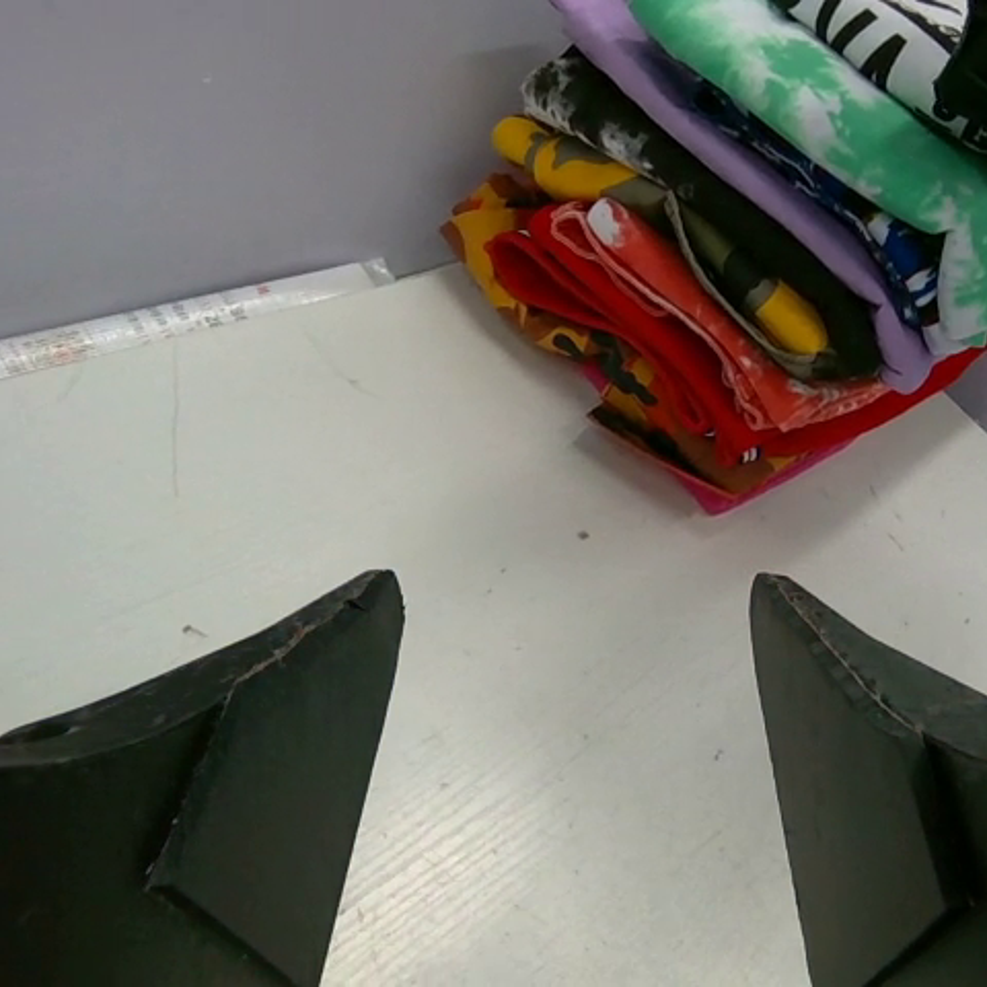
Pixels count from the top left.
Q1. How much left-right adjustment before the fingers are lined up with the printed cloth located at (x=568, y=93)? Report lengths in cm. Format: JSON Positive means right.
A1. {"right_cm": -1.5}

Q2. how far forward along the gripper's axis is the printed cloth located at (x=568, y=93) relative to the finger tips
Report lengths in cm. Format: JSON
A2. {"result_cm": 36.2}

